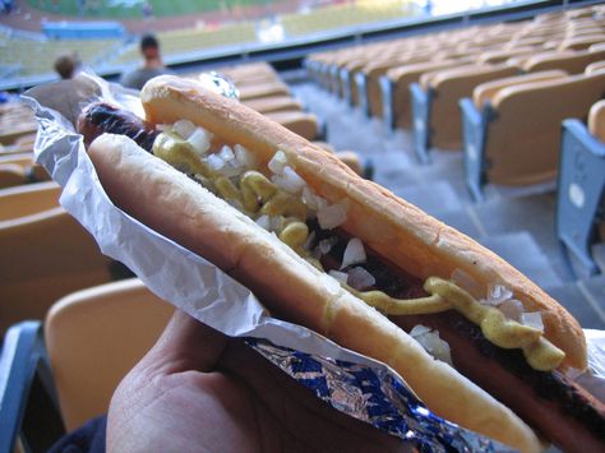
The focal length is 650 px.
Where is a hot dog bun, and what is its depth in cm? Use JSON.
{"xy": [368, 206], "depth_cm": 28.2}
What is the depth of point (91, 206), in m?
0.278
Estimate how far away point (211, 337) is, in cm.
29.3
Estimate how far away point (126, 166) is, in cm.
28.6
